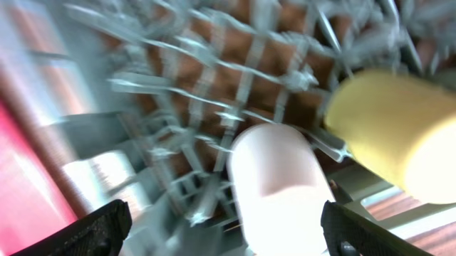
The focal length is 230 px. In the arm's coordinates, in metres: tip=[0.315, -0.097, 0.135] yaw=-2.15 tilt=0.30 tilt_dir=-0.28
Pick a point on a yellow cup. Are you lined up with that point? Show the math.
Yellow cup: pixel (399, 128)
Spot straight below the gripper: (239, 142)
Gap right in the picture ≈ 0.093 m
Gap up in the picture ≈ 0.030 m
Picture right, in the arm's axes = (cos(yaw), sin(yaw)) = (cos(-2.15), sin(-2.15)) = (-0.547, -0.837)
Picture up, in the arm's axes = (-sin(yaw), cos(yaw)) = (0.837, -0.547)
Move = gap right × picture right + gap up × picture up = 0.093 × (-0.547, -0.837) + 0.030 × (0.837, -0.547) = (-0.026, -0.094) m
Goal = tip + move = (0.315, -0.097) + (-0.026, -0.094) = (0.289, -0.191) m
Distance to move = √((-0.026)² + (-0.094)²) = 0.098 m
Lined up (within 0.02 m)? 0.098 ≥ 0.02, so no
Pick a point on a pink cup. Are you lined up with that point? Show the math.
Pink cup: pixel (278, 185)
Spot straight below the gripper: (239, 142)
Gap right in the picture ≈ 0.027 m
Gap up in the picture ≈ -0.005 m
Picture right, in the arm's axes = (cos(yaw), sin(yaw)) = (cos(-2.15), sin(-2.15)) = (-0.547, -0.837)
Picture up, in the arm's axes = (-sin(yaw), cos(yaw)) = (0.837, -0.547)
Move = gap right × picture right + gap up × picture up = 0.027 × (-0.547, -0.837) + (-0.005) × (0.837, -0.547) = (-0.019, -0.020) m
Goal = tip + move = (0.315, -0.097) + (-0.019, -0.020) = (0.296, -0.117) m
Distance to move = √((-0.019)² + (-0.020)²) = 0.028 m
Lined up (within 0.02 m)? 0.028 ≥ 0.02, so no
